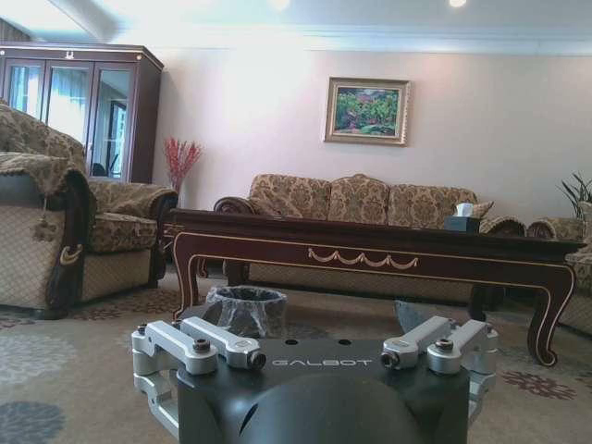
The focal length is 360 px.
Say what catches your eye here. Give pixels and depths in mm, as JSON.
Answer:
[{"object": "bin", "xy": [245, 310], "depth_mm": 992}, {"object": "small dark tissue box", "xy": [462, 223], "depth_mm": 1786}]

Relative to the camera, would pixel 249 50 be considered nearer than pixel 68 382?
No

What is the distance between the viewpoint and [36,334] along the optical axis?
4.296 ft

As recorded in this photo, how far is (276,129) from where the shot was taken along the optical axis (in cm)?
369.5

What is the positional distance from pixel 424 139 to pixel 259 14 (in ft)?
6.652

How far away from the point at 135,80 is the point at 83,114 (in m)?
0.643

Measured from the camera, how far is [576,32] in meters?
3.350

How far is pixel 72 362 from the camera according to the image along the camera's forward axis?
3.608 feet

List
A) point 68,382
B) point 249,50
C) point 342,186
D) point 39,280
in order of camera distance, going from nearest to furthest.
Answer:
point 68,382, point 39,280, point 342,186, point 249,50

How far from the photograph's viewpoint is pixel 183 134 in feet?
12.500

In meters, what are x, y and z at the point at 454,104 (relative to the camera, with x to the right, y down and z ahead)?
(1.576, -1.167, 3.482)

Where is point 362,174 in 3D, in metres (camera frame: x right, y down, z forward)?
(0.683, -0.488, 3.516)

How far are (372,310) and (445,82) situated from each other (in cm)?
250.3

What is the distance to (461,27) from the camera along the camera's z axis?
3.446 meters

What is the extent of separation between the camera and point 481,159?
3.433m

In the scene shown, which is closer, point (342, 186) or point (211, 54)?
point (342, 186)

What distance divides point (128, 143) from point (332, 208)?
203.4 cm

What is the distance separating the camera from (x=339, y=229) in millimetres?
1513
